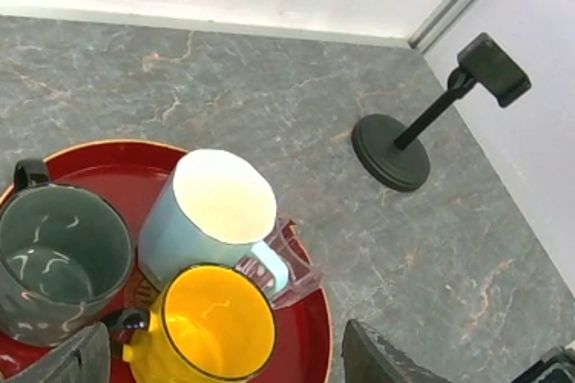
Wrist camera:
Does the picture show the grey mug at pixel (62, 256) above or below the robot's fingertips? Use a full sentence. In the picture, the grey mug at pixel (62, 256) is above the robot's fingertips.
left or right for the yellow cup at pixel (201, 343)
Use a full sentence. Relative to my fingers, the yellow cup at pixel (201, 343) is on my left.
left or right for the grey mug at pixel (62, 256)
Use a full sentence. Relative to my fingers, the grey mug at pixel (62, 256) is on my left.
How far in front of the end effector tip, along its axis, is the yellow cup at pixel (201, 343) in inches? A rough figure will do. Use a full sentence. The fingertips would draw level with the yellow cup at pixel (201, 343) after a forward move of 7 inches.
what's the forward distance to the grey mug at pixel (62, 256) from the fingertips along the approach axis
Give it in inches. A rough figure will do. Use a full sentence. Moving straight along its axis, the tool tip reaches the level of the grey mug at pixel (62, 256) after 8 inches.
